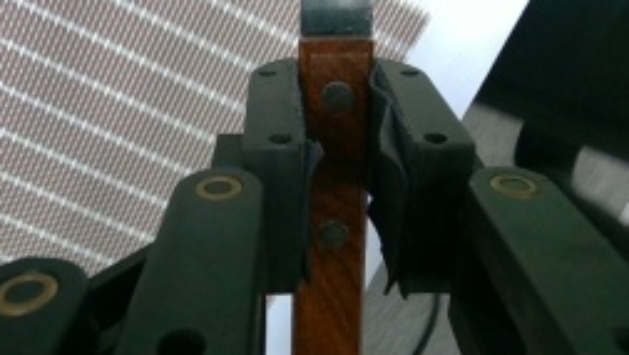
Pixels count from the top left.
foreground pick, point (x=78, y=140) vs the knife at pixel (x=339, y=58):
The knife at pixel (x=339, y=58)
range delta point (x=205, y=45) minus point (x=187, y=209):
8.6 centimetres
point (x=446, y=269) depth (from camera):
8.5 centimetres
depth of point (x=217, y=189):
7.6 centimetres
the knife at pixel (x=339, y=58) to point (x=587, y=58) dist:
26.2 centimetres
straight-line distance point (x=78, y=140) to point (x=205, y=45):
4.8 centimetres
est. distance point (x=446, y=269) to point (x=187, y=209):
4.1 centimetres
